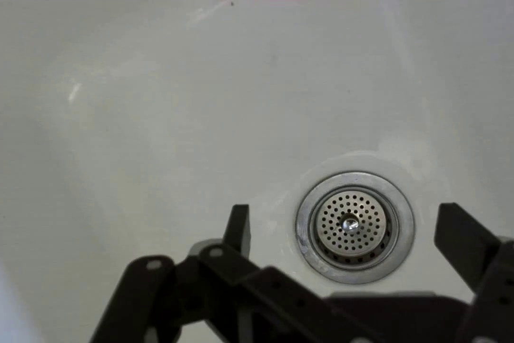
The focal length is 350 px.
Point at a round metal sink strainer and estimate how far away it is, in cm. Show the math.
Pixel: (354, 218)
Edge pixels: (296, 227), (413, 227)
Apparent size = 413 − 296 = 117 px
True size ≈ 11.1 cm
Distance = focal length × true size / apparent size = 350 × 11.1 / 117 = 33.2 cm
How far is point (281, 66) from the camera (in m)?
0.313
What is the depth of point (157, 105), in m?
0.330
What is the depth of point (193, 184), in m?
0.339
